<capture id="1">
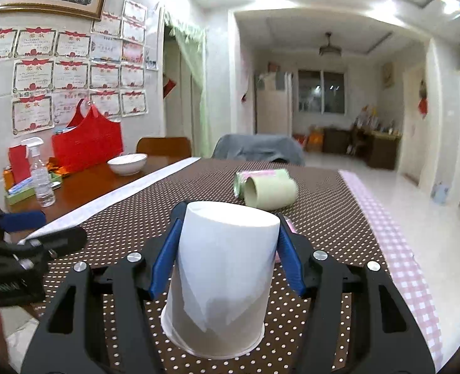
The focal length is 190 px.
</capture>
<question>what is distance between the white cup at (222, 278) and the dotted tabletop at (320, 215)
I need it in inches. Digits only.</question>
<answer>14.6</answer>
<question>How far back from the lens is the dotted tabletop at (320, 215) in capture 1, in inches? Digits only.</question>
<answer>15.6</answer>
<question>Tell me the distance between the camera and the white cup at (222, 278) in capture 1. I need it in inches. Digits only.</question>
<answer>3.4</answer>
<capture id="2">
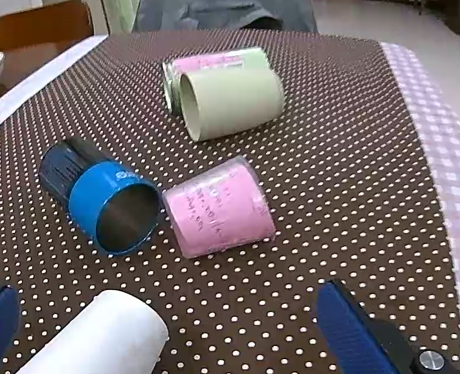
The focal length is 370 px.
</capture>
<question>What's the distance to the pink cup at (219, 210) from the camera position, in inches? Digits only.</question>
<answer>10.4</answer>
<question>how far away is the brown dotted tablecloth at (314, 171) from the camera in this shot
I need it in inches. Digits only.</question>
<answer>14.7</answer>
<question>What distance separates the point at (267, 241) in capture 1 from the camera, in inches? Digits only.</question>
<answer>3.8</answer>
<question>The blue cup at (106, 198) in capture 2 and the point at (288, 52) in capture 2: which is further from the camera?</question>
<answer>point at (288, 52) in capture 2</answer>
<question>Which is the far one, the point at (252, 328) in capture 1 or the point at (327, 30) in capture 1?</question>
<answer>point at (327, 30) in capture 1</answer>
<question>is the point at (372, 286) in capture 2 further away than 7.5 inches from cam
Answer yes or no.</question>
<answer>Yes.</answer>
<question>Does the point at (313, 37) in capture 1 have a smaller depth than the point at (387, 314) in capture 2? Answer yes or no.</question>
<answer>No.</answer>
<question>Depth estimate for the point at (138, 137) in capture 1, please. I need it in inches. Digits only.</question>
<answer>55.3</answer>
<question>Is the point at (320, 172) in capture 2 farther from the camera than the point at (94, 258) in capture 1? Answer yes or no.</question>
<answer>Yes.</answer>
